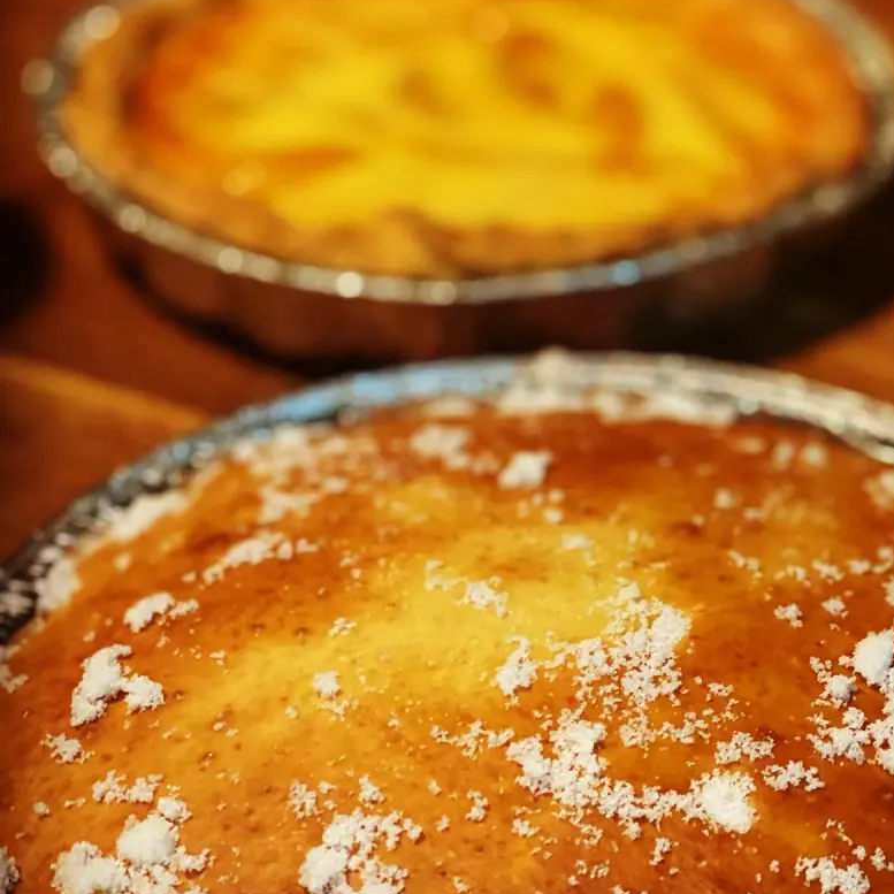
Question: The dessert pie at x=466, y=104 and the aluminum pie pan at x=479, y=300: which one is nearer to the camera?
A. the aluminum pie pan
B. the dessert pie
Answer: A

